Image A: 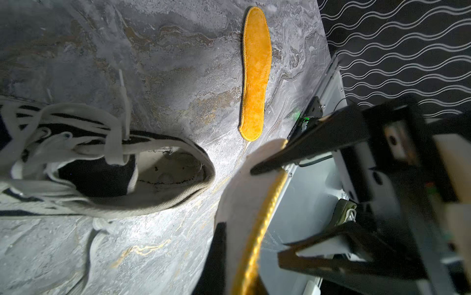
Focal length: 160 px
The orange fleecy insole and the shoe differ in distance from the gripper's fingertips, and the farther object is the orange fleecy insole.
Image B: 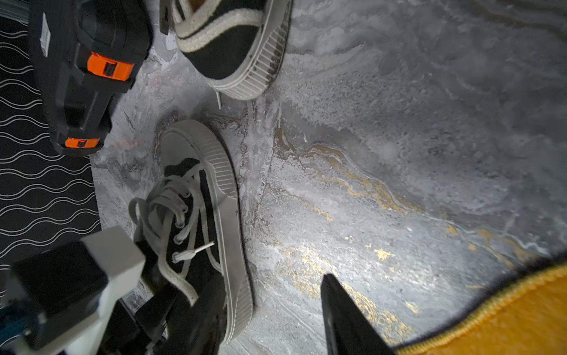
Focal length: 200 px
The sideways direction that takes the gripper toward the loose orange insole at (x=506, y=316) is right.
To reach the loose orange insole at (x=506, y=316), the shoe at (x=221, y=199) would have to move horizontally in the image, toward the right.
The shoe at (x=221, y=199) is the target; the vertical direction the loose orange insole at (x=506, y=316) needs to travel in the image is up.
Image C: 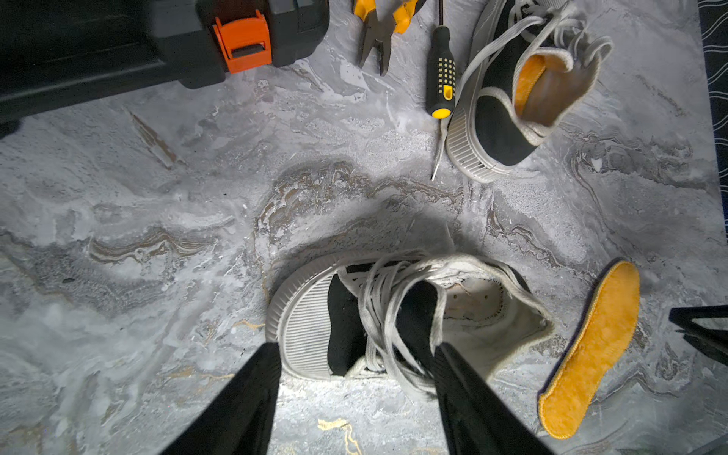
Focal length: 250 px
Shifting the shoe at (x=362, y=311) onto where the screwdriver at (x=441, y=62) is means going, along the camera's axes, 82 millimeters to the right, 210 millimeters up and 85 millimeters forward.
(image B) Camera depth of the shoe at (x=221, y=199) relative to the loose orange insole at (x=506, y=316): farther.
